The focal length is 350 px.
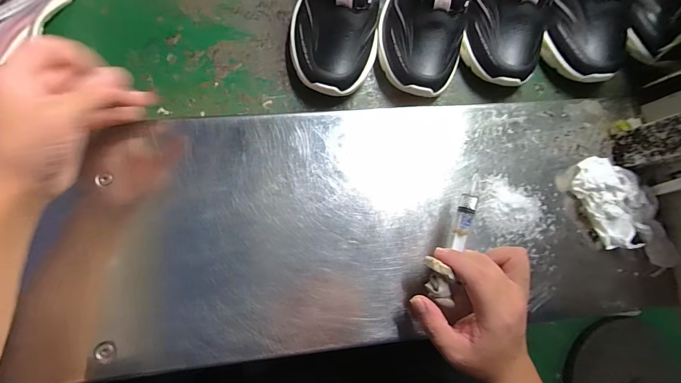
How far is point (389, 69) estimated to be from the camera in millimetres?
388

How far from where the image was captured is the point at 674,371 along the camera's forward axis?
0.782 meters

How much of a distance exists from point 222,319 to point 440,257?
207 mm

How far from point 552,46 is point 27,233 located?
1.769 feet

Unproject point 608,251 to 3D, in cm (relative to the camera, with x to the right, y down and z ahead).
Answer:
(28.0, 6.3, 37.0)

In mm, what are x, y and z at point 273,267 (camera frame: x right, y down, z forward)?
(-64, 73, 338)

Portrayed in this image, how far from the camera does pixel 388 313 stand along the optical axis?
1.125 feet

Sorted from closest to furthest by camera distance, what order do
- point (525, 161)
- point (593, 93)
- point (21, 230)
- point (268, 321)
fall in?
point (21, 230) → point (268, 321) → point (525, 161) → point (593, 93)

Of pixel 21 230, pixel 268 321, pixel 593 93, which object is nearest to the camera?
pixel 21 230

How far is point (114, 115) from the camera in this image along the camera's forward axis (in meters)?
0.305

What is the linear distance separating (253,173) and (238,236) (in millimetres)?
64

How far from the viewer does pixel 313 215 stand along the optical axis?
35.0 centimetres

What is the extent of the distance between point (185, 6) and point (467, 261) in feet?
1.310

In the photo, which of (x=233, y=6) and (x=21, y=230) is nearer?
(x=21, y=230)

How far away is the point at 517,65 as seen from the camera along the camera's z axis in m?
0.387

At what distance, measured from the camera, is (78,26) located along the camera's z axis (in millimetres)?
374

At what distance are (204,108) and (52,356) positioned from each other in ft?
0.911

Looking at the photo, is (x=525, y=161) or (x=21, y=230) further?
(x=525, y=161)

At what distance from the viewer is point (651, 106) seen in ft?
1.253

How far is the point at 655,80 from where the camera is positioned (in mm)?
373

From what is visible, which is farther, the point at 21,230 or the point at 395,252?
the point at 395,252

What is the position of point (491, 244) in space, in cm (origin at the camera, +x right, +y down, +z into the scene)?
(15.6, 5.4, 36.4)

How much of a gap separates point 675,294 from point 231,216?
1.533ft
